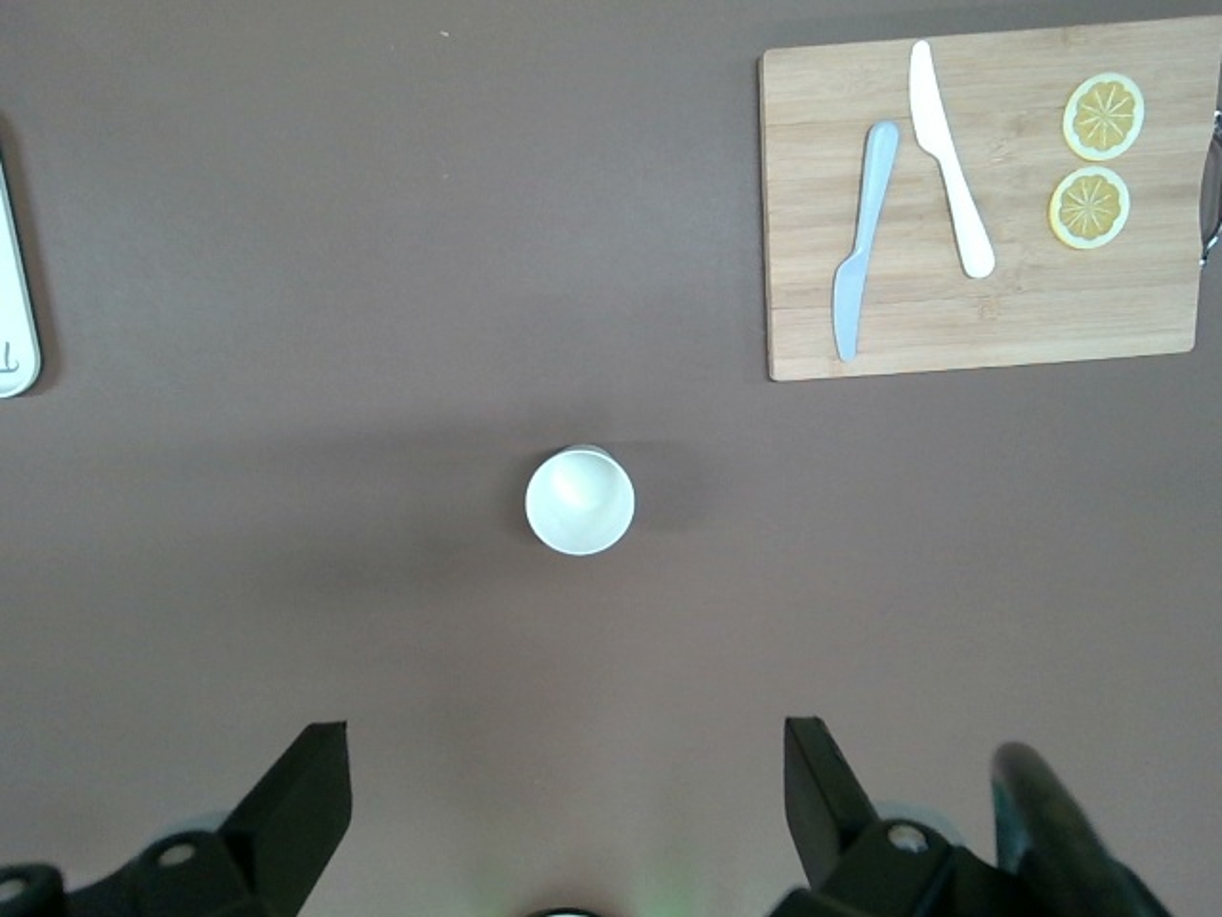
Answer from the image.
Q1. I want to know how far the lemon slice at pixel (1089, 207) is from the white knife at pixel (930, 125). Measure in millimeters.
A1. 138 millimetres

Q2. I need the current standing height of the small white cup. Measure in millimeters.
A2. 71 millimetres

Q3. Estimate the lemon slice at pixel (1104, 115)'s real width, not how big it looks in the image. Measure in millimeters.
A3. 57 millimetres

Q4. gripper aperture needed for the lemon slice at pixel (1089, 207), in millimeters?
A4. 62 millimetres

